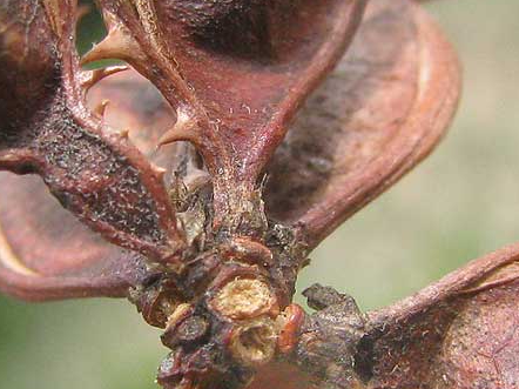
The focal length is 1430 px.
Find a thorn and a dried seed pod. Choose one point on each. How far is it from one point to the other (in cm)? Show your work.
Thorn: pixel (113, 47), depth ≈ 10.2 cm
Dried seed pod: pixel (365, 120), depth ≈ 12.5 cm
Gap in the image plane ≈ 2.1 cm
Depth gap = 12.5 - 10.2 = 2.3 cm
Total distance = √(gap in the image plane² + depth gap²) = √(2.1² + 2.3²) = 3.1 cm
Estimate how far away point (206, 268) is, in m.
0.100
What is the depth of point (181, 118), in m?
0.103
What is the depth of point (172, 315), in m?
0.101
